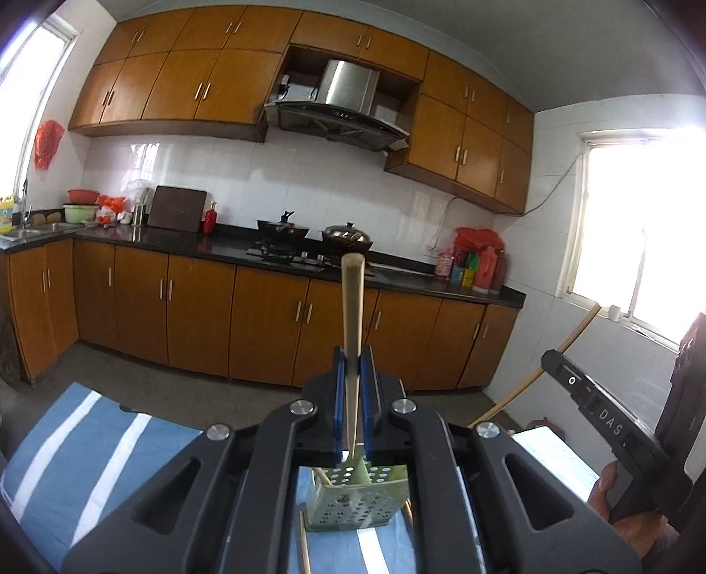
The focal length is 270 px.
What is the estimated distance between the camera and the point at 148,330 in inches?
46.43

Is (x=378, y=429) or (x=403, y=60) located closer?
(x=378, y=429)

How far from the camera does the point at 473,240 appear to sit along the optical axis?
1907mm

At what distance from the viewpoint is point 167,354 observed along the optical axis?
124.4 centimetres

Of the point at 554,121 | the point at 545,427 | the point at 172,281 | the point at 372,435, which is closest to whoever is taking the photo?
the point at 372,435

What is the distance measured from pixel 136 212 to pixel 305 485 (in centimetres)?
193.8

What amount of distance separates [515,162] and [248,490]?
228.4 centimetres

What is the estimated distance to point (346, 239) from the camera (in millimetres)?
1503

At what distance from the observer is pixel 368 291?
1.42 m

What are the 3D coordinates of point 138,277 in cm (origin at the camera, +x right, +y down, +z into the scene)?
(-111.6, -5.5, 109.7)

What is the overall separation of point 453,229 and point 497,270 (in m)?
0.49

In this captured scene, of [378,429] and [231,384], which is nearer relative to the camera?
[378,429]

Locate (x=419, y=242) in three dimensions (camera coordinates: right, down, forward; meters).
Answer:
(0.518, -0.351, 2.017)

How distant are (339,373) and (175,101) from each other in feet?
5.89

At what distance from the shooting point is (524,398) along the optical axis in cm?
152.2

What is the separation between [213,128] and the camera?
128.8 centimetres

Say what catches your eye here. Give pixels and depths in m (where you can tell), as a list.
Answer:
- green perforated utensil holder (353,504): 0.245 m
- table (88,442)
- wooden chopstick (352,318)

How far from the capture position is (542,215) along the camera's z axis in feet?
5.23
